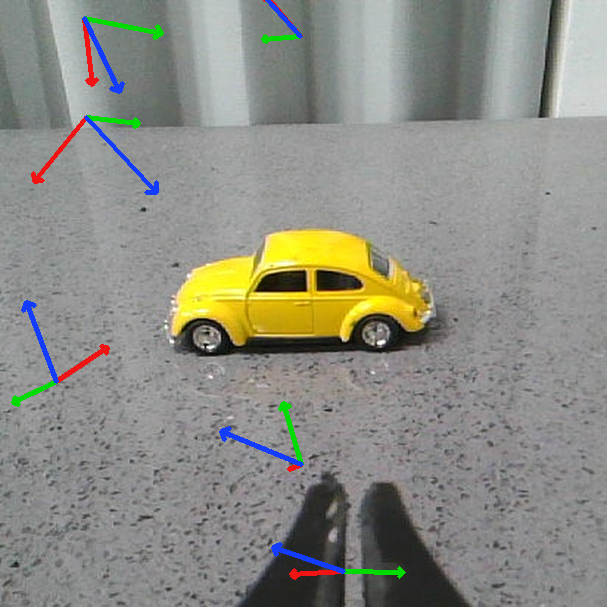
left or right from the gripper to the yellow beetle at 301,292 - Left
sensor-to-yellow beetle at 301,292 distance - 28.3 centimeters
